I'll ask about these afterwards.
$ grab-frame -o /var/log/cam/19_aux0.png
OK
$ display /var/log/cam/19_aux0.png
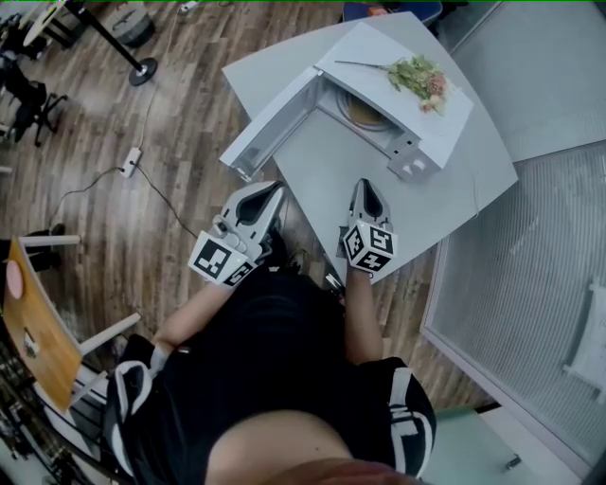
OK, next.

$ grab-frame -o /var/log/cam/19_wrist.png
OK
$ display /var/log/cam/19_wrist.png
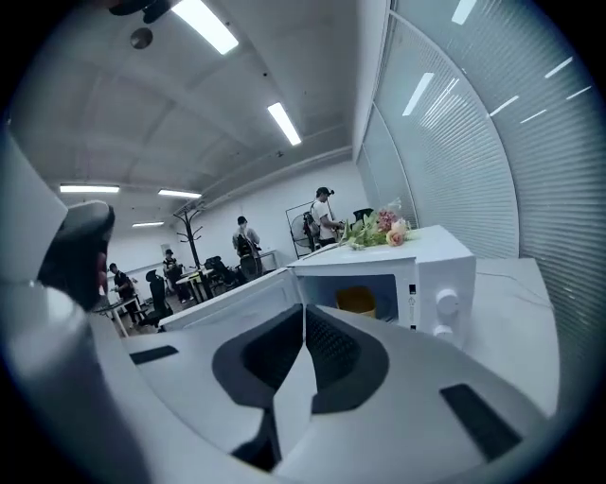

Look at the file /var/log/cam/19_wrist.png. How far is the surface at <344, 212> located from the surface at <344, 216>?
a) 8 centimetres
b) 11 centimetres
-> b)
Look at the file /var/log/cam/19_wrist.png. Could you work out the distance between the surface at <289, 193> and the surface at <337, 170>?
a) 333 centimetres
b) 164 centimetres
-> b)
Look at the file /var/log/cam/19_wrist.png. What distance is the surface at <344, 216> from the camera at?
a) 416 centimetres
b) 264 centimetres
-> a)
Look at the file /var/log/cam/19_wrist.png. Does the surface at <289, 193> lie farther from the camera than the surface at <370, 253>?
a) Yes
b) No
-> a)
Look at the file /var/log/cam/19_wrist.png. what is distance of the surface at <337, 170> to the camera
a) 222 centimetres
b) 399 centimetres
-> b)
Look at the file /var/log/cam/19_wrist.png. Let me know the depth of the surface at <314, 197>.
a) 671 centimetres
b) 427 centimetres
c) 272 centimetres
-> b)
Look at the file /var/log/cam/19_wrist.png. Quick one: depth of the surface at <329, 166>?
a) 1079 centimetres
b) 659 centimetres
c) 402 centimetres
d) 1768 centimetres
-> c)
